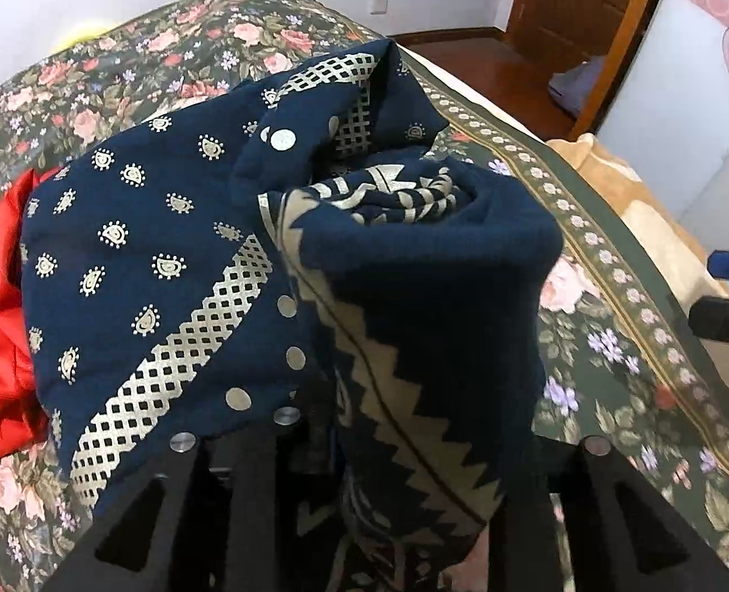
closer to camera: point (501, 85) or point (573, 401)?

point (573, 401)

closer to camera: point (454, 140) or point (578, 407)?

point (578, 407)

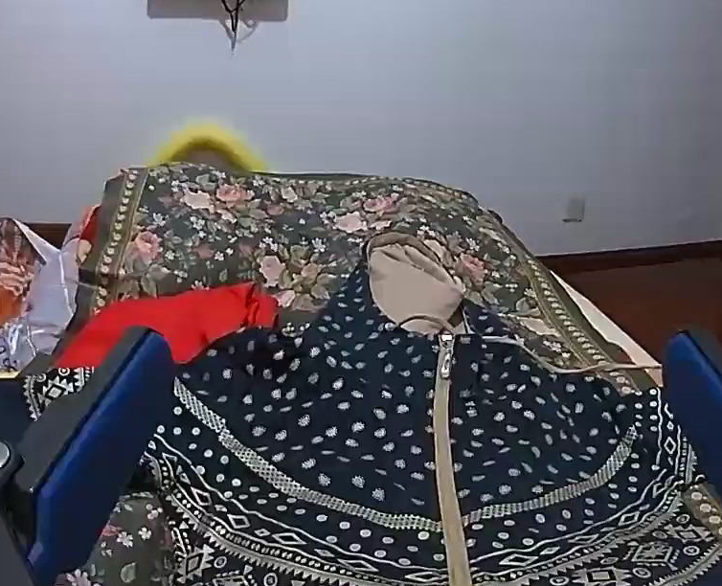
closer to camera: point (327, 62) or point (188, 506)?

point (188, 506)

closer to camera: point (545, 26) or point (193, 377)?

point (193, 377)

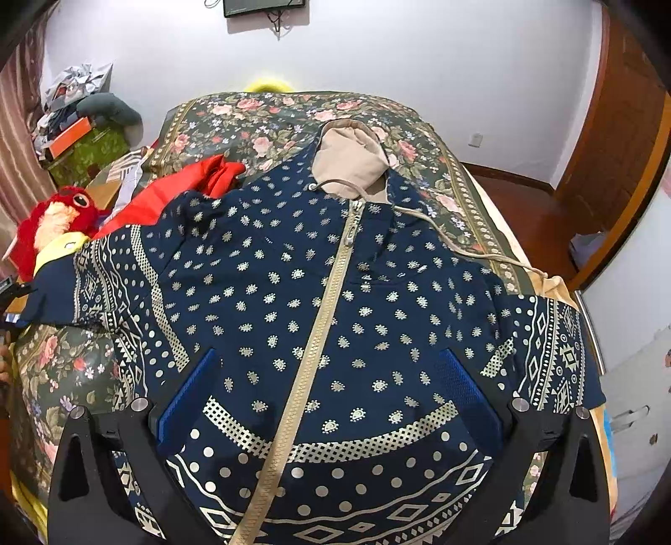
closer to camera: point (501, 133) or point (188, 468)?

point (188, 468)

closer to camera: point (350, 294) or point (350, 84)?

point (350, 294)

